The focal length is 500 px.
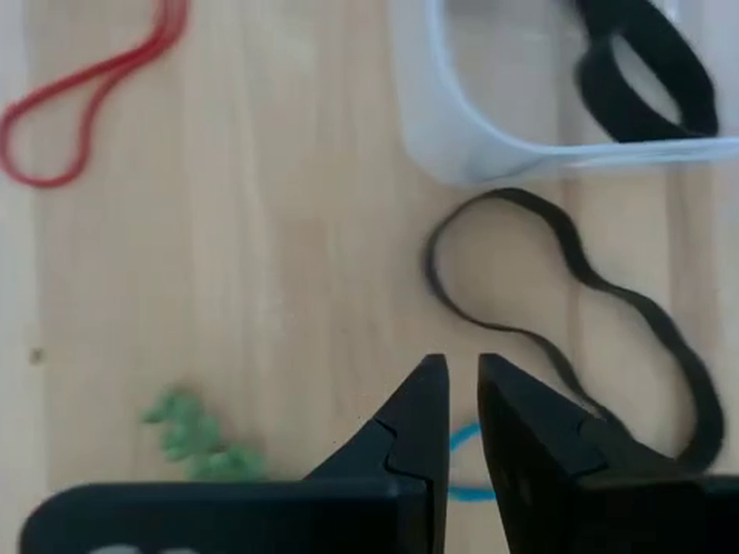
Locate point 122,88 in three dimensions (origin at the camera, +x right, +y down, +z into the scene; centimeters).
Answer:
(-8.5, -6.5, 18.0)

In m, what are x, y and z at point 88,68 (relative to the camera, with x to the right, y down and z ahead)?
(-0.095, -0.071, 0.179)

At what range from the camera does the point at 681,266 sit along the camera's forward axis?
20.2cm

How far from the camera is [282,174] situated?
18.5 cm

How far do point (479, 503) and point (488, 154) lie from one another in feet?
0.45

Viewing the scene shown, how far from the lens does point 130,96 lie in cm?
18.0

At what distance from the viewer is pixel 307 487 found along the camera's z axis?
0.117 ft

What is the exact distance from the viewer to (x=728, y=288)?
20.4cm

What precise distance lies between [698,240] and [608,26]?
0.10 metres

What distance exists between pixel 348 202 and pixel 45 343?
0.370 ft

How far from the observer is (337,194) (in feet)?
0.61

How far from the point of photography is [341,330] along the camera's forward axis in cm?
18.6

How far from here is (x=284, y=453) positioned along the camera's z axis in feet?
0.60

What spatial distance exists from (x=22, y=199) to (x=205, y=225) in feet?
0.19
